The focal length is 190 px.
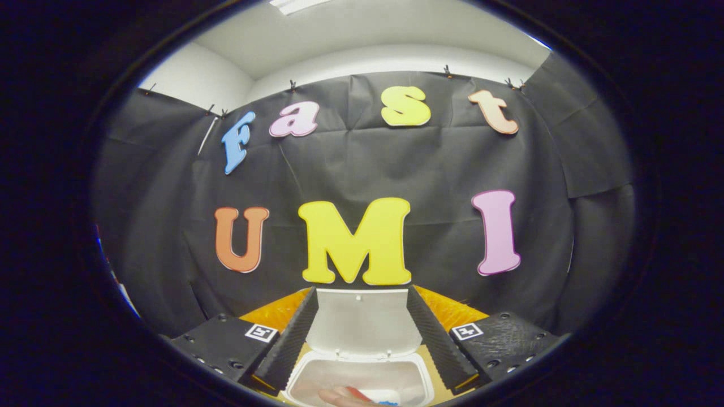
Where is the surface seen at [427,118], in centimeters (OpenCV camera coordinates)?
(23.7, -38.0, 56.0)

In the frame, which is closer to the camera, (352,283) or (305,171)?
(352,283)

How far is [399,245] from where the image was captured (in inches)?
20.34

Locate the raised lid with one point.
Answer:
(365, 322)

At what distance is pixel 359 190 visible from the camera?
560mm

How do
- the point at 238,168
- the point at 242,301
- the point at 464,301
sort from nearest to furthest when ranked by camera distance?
the point at 464,301 → the point at 242,301 → the point at 238,168

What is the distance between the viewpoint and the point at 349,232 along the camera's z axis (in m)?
0.541

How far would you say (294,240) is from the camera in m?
0.560

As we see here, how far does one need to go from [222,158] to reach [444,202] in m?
0.999

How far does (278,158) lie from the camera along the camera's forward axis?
2.013 ft

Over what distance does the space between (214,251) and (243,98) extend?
44.49 inches

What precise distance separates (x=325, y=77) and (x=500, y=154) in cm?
94.2

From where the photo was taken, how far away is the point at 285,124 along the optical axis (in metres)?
0.644

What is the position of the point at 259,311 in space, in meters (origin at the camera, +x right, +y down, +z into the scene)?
(-0.068, 0.076, 0.084)

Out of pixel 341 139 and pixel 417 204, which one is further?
pixel 341 139

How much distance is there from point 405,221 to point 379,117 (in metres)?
0.438

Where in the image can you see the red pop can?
(353,391)

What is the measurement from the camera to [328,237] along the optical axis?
546 mm

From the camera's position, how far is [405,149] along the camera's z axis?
562 millimetres
